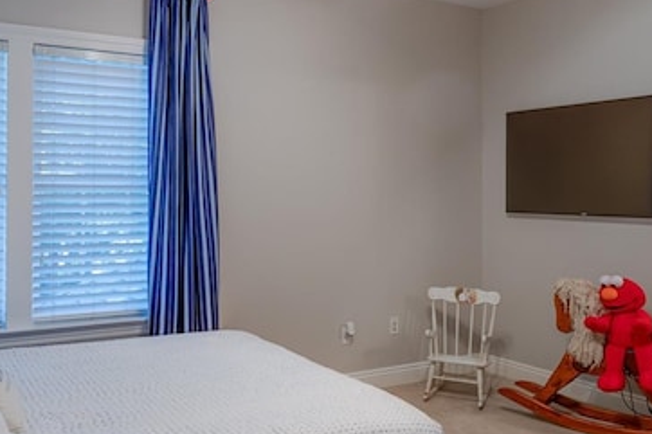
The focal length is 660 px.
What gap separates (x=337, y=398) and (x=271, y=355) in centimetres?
60

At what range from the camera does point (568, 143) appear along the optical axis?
4296 mm

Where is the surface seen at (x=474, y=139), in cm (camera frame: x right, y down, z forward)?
(106, -56, 491)

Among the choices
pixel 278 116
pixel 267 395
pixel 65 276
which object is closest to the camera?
pixel 267 395

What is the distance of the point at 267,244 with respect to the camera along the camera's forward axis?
155 inches

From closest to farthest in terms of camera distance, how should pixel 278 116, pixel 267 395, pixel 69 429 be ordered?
pixel 69 429
pixel 267 395
pixel 278 116

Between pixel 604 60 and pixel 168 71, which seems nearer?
pixel 168 71

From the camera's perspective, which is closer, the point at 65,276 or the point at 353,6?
the point at 65,276

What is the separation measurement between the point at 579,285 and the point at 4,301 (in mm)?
3090

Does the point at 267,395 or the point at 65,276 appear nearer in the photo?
the point at 267,395

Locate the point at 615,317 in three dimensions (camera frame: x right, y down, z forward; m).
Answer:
(1.51, 0.53, 3.71)

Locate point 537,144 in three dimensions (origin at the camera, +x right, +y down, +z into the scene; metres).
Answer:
(1.36, -0.48, 4.48)

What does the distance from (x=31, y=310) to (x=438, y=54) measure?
10.3 feet

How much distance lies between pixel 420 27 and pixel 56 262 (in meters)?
2.84

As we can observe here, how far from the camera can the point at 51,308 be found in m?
3.27

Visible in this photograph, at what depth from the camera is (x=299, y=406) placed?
198 centimetres

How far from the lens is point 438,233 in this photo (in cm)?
472

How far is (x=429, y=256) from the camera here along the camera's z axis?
15.4 feet

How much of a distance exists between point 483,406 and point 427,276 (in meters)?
0.95

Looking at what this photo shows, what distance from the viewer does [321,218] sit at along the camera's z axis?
4168 mm

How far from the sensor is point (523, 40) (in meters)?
4.64

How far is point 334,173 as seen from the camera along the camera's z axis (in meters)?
4.22

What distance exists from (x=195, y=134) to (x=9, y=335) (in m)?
1.39
